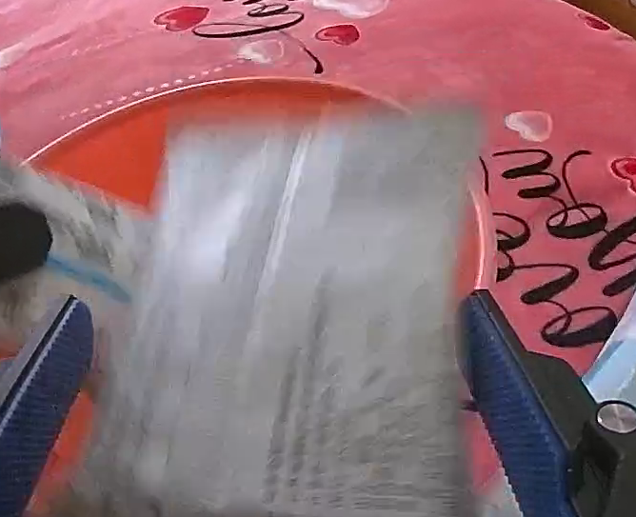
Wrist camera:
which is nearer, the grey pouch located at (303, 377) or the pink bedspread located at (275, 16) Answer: grey pouch
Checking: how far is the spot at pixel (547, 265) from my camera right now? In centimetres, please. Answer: 45.3
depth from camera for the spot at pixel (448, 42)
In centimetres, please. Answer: 65.8
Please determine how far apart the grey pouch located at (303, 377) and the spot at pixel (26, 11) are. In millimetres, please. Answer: 1150
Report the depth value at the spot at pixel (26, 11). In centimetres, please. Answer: 97.6
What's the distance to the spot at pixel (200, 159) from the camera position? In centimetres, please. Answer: 14.6
